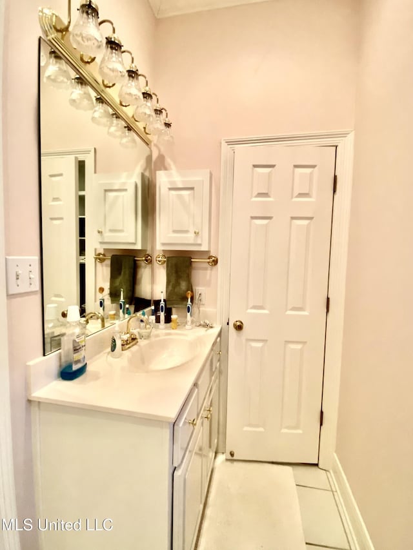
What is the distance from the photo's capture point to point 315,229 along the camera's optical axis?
1.53 meters

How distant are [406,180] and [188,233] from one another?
1133mm

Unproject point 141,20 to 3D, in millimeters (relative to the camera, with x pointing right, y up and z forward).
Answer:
(-398, 1565, 1511)

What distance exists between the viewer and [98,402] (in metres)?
0.77

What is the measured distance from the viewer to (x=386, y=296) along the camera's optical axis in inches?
41.5

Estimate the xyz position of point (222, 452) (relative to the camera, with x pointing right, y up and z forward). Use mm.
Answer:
(111, -1250, 1728)

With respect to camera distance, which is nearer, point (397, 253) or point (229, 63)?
point (397, 253)

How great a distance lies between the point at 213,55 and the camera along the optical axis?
5.33 feet

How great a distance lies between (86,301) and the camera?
1.17 m

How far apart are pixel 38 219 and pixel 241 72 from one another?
1.57 meters

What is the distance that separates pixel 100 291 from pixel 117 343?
0.31 metres

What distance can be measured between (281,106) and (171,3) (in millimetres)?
981

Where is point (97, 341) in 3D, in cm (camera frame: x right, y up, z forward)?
(-52, -32, 117)

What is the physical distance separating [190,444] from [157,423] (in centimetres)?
31

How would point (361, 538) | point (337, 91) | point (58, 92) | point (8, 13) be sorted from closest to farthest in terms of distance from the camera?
point (8, 13)
point (58, 92)
point (361, 538)
point (337, 91)

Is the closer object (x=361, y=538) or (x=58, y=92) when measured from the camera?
(x=58, y=92)

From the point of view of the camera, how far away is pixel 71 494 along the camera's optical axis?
2.74 feet

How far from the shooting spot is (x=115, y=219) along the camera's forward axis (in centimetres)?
140

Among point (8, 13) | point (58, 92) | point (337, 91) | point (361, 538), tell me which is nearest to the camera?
point (8, 13)

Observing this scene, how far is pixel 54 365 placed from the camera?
918 millimetres

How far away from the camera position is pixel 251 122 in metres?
1.61

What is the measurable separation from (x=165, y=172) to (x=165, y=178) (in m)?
0.04

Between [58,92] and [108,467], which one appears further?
[58,92]
